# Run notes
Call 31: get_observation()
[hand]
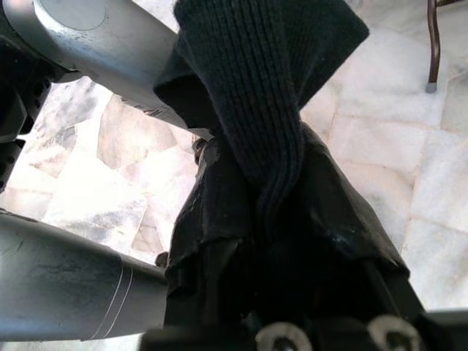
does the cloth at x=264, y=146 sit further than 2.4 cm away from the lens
Yes
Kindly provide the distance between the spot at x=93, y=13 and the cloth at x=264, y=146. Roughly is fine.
22 cm
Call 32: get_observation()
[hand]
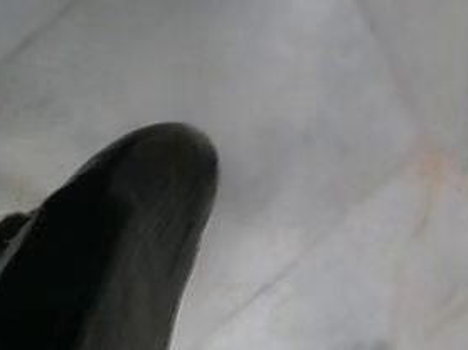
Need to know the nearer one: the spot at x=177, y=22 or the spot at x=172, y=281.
The spot at x=172, y=281
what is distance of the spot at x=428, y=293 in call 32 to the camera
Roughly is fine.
66 cm
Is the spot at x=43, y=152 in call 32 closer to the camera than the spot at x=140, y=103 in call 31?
No
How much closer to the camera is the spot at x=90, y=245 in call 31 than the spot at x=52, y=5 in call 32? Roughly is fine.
39 cm
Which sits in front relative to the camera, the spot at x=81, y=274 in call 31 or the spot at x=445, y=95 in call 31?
The spot at x=81, y=274 in call 31
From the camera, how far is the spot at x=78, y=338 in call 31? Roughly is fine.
25 cm
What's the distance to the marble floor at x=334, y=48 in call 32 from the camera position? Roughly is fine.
64 cm
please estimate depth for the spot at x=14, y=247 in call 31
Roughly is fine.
21 cm
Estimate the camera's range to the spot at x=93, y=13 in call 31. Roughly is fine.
22 cm
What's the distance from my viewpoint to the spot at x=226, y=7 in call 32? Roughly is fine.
64 cm
